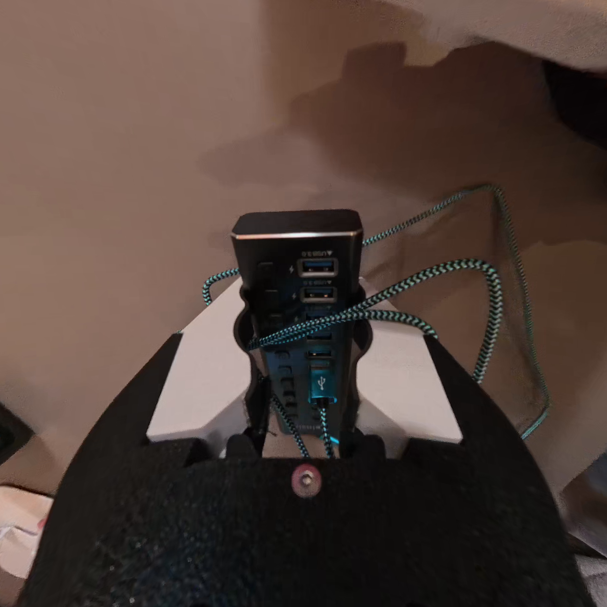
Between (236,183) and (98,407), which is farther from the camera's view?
(98,407)

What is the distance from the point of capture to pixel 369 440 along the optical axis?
6.0 cm

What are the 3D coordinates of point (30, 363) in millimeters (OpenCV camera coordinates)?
(-231, 51, 215)

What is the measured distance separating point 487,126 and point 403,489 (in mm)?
173

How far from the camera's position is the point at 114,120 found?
14.4 centimetres

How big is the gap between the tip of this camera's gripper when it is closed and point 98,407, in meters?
0.231

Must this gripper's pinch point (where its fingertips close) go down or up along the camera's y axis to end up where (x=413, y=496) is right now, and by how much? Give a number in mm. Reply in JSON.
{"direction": "down", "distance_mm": 51}

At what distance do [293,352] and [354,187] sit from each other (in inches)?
4.01

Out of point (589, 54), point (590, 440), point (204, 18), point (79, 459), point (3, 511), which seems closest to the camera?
point (589, 54)

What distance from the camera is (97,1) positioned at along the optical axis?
124 mm

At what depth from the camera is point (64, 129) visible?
0.147 metres

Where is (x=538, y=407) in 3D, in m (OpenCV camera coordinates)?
(0.187, 0.082, 0.202)

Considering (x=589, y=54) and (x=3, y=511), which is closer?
(x=589, y=54)

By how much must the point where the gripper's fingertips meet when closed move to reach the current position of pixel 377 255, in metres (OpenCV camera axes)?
(0.048, -0.016, 0.012)

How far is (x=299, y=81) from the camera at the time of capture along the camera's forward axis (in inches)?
5.20

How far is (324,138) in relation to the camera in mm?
141

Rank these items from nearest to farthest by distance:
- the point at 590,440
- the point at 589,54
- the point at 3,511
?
the point at 589,54
the point at 590,440
the point at 3,511

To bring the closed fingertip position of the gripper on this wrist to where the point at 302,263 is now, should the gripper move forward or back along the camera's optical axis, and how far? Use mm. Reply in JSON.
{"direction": "back", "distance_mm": 51}

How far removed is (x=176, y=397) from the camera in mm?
69

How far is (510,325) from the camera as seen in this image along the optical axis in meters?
0.177

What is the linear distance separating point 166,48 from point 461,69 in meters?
0.149

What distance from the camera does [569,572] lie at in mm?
42

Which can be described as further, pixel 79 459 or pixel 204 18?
pixel 204 18

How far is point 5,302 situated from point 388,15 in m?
0.307

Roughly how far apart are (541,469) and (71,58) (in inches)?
17.58

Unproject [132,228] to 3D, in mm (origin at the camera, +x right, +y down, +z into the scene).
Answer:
(-112, -49, 166)

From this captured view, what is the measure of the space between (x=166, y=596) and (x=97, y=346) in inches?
8.75
